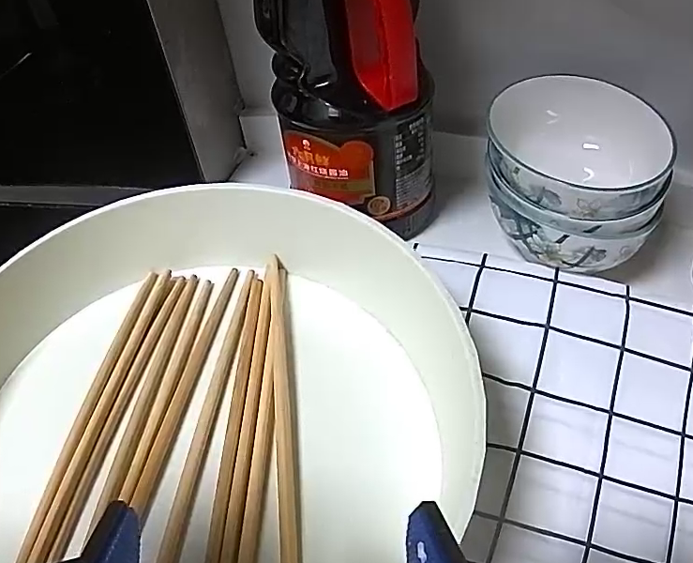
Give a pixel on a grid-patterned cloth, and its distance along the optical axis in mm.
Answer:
(692, 495), 255 mm

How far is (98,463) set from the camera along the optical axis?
0.863ft

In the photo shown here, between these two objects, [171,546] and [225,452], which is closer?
[171,546]

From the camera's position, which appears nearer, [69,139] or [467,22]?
[467,22]

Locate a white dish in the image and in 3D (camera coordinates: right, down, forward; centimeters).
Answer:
[458,345], at (4.7, 2.6, 23.6)

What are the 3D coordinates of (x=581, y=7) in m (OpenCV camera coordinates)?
(0.158, -0.185, 0.330)

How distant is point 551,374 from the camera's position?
0.308m

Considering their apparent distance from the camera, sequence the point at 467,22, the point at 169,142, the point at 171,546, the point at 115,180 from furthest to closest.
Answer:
the point at 115,180
the point at 169,142
the point at 467,22
the point at 171,546

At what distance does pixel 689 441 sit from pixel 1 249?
54.3 centimetres

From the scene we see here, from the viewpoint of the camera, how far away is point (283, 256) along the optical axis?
0.338 metres

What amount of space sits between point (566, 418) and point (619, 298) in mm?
86

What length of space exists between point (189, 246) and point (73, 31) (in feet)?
0.611

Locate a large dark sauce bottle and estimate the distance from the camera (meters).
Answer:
[350,54], 0.309 meters

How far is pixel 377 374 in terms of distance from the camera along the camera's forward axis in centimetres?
29.3

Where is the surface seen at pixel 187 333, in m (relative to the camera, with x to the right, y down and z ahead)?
(-0.090, 0.028, 0.317)

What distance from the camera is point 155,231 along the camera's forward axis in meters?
0.334

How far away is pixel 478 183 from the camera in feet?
1.423

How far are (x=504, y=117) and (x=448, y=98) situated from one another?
3.60 inches

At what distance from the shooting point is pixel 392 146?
339 mm

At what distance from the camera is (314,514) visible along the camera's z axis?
9.55 inches
